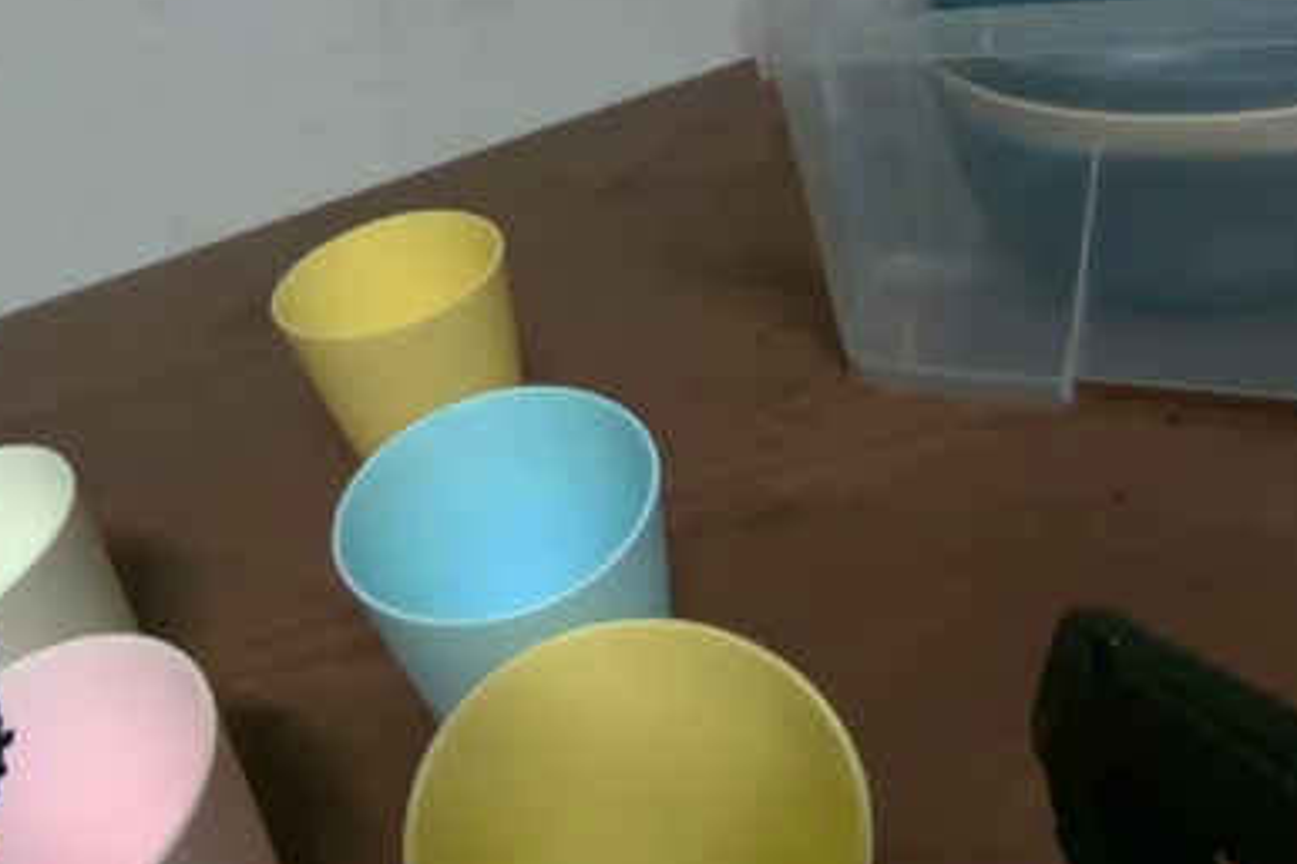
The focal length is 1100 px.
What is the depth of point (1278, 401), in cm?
33.2
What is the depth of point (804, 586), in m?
0.322
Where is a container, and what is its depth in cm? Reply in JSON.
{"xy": [1201, 183], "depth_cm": 29.2}
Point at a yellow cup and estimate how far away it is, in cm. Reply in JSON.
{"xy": [640, 764], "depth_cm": 22.5}
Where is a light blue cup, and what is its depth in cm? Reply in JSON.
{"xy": [498, 536], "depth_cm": 31.0}
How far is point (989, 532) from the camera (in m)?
0.321
